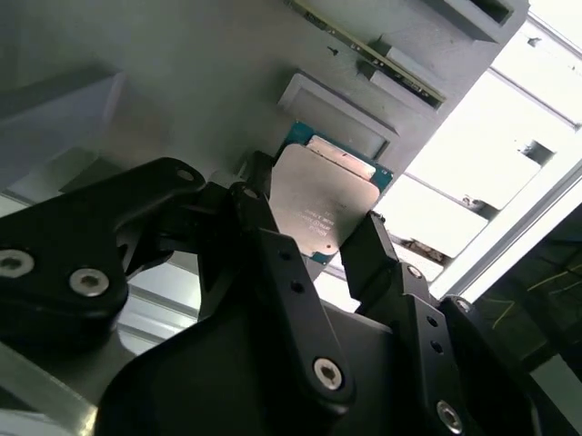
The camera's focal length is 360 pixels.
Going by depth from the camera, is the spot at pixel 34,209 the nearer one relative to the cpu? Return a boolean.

True

